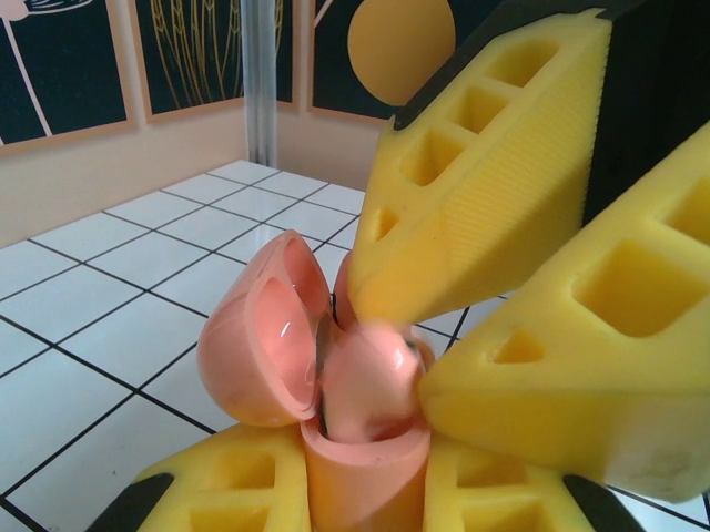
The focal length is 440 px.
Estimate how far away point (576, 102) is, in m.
0.075
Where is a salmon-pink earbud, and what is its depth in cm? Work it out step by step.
Pixel: (373, 368)
Endpoints: (372, 325), (372, 440)
Size in pixels = 440 − 325 = 115 px
True size ≈ 1.8 cm
Distance from the camera = focal length × true size ÷ size in pixels = 440 × 1.8 ÷ 115 = 6.9 cm
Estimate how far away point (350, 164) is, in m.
0.801
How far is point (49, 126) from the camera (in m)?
0.509
